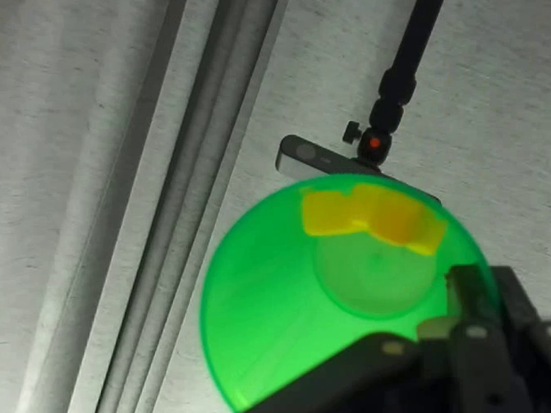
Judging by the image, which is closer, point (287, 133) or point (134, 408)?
point (287, 133)

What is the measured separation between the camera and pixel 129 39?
1178 mm

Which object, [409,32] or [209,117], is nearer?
[409,32]

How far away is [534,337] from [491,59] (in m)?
0.993

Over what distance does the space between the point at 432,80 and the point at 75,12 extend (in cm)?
66.8

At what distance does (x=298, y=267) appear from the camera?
0.189 m

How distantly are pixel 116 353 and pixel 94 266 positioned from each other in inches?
7.60

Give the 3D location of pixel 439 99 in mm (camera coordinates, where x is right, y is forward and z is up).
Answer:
(292, 1049, 191)

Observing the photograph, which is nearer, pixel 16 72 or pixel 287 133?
pixel 287 133

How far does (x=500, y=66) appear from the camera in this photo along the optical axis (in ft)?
3.319

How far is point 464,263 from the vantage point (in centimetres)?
16.2

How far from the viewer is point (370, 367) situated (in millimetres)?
110

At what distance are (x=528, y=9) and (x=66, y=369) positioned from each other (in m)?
1.176

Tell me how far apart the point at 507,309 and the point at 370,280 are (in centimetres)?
5.9

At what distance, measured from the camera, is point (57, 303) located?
1.322 metres

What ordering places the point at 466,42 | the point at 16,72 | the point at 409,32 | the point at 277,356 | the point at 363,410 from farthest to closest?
the point at 16,72, the point at 466,42, the point at 409,32, the point at 277,356, the point at 363,410

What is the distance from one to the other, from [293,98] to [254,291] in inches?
35.46

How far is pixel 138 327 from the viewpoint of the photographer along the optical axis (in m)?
1.273

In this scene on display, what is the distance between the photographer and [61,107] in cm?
124.3

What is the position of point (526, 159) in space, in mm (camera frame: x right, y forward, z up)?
(445, 1022, 84)

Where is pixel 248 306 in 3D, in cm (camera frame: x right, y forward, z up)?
(-0.8, 18.3, -3.0)

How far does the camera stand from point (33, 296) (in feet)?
4.439

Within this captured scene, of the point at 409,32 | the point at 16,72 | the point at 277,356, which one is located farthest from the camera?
the point at 16,72
